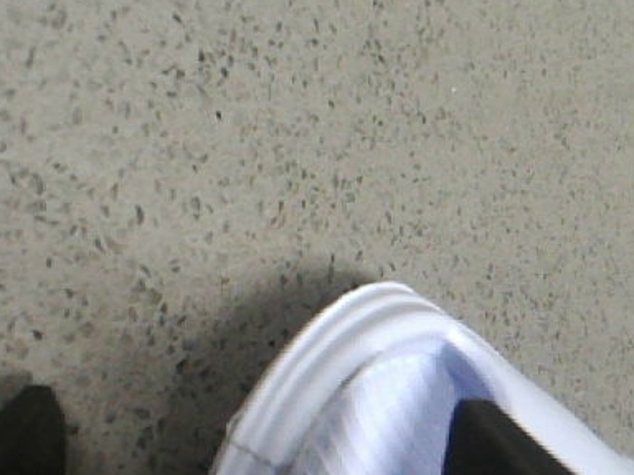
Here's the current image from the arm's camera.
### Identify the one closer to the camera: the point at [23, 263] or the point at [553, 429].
The point at [23, 263]

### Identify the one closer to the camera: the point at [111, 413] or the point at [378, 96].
The point at [111, 413]

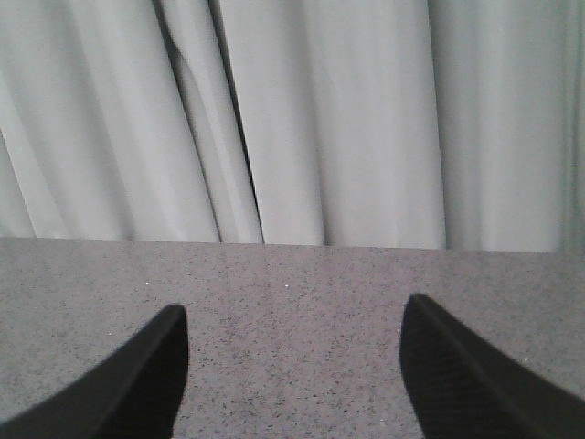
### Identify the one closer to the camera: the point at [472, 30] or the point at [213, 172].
The point at [472, 30]

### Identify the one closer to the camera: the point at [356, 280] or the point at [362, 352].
The point at [362, 352]

